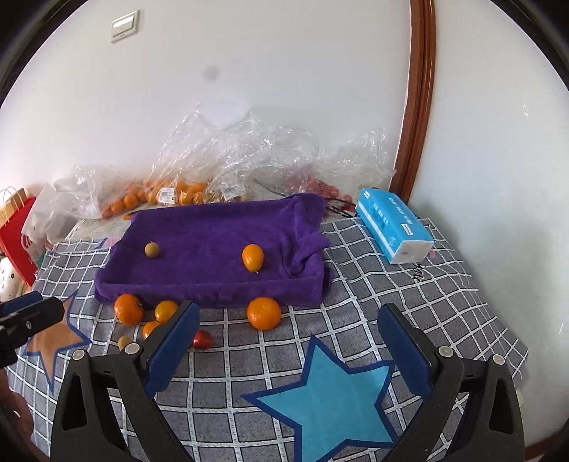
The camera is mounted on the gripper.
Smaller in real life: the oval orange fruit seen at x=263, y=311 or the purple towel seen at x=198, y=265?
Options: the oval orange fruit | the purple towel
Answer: the oval orange fruit
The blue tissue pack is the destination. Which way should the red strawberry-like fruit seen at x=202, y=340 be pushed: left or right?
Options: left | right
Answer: right
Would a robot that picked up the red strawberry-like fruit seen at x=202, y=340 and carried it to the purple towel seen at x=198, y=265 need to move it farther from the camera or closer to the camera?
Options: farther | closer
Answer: farther
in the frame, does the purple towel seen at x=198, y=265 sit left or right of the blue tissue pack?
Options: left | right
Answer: left
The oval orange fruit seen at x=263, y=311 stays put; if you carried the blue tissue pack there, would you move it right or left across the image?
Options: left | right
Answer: left
